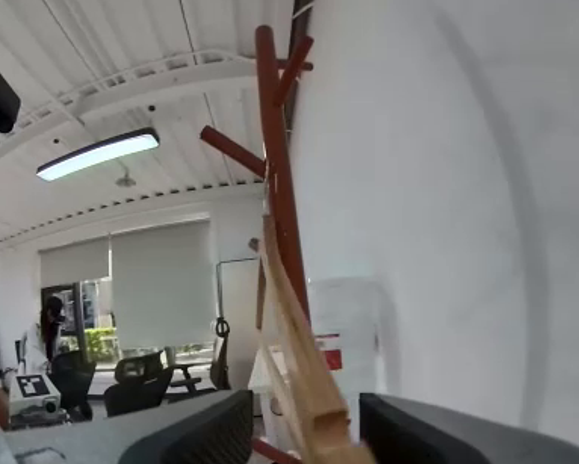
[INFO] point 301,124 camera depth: 1.726 meters.
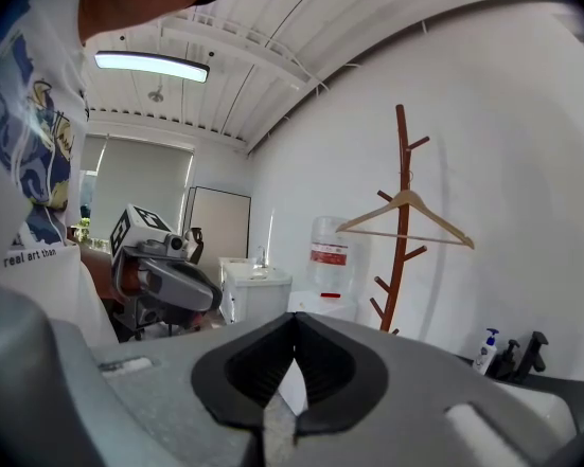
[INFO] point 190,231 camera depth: 1.716 meters.
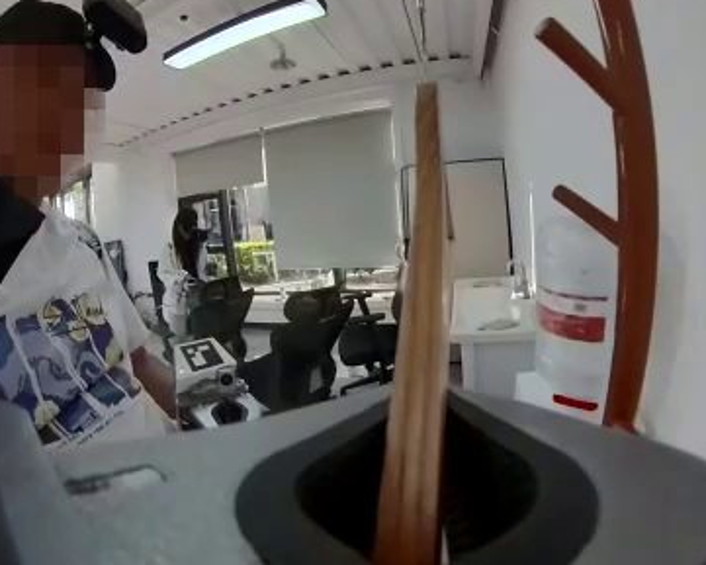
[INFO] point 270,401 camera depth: 1.704 meters.
